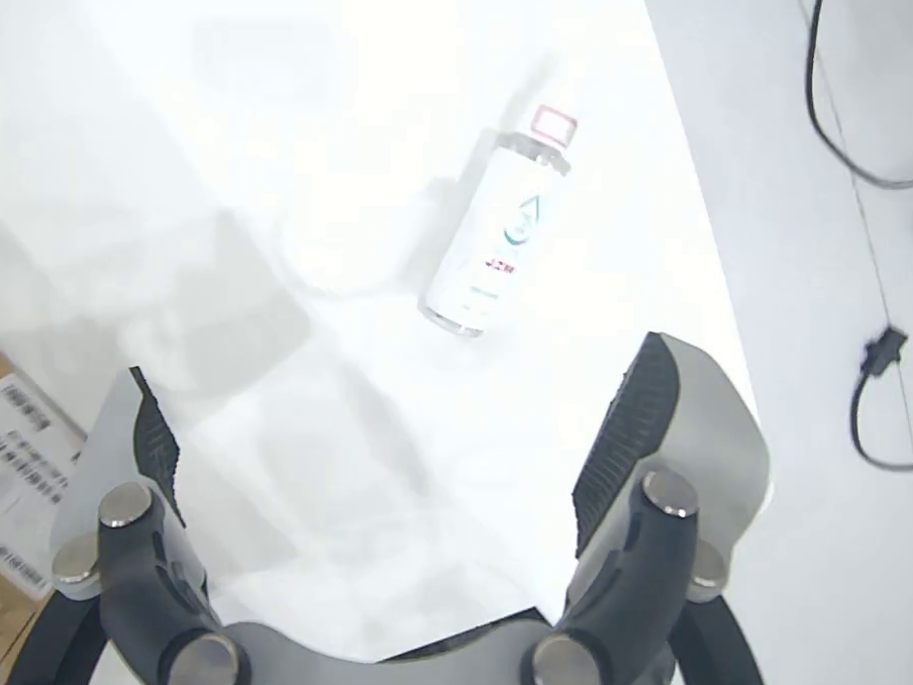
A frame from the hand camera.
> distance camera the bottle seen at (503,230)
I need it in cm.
Its depth is about 23.0 centimetres.
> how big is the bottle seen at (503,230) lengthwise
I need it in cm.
Around 11.3 centimetres long.
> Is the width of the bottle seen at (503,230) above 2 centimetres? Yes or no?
yes
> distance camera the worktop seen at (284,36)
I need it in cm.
23.1 centimetres.
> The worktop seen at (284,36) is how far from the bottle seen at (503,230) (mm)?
Somewhere around 140 millimetres.
